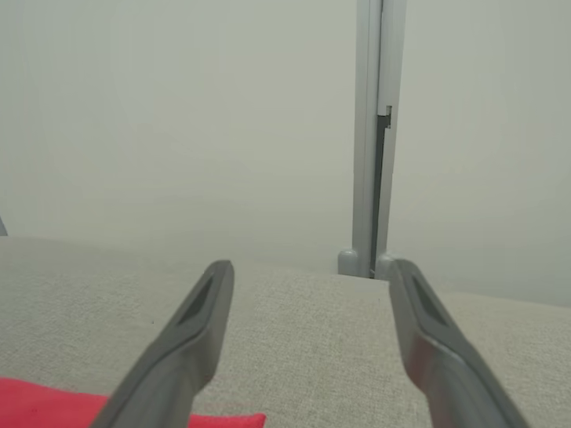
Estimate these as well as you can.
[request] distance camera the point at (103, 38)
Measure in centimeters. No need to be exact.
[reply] 75
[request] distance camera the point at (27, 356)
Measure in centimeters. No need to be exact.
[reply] 29
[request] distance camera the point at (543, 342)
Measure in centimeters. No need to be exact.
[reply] 29
